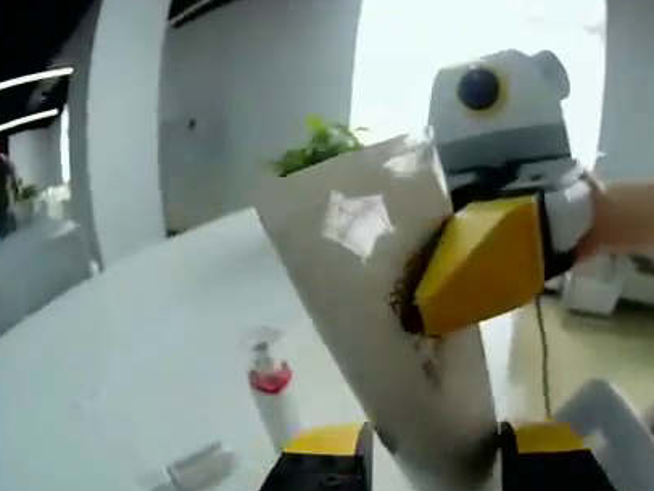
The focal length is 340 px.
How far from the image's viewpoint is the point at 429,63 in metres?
2.025

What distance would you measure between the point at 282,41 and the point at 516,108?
281.5 cm

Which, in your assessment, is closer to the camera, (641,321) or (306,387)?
(306,387)

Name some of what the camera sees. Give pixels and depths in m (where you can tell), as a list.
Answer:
- white table (84,364)
- white squeeze tube (368,300): 0.071 m

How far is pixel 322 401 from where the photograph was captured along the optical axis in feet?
1.420

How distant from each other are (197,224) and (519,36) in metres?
3.144

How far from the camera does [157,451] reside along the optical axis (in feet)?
1.149

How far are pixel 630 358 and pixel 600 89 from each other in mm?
1682

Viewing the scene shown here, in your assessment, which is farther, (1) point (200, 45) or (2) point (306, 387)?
(1) point (200, 45)

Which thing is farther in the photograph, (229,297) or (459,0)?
(459,0)

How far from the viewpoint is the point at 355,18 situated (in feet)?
7.022

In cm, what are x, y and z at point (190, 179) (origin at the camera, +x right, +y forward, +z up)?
(-136.0, 312.1, 64.5)

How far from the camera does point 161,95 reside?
3.009m

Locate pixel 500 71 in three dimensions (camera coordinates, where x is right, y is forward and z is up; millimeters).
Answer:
(78, 137, 89)

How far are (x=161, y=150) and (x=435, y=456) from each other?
3.678 m

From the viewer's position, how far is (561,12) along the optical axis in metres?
1.429

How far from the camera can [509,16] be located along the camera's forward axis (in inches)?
64.30

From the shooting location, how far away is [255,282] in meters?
0.803
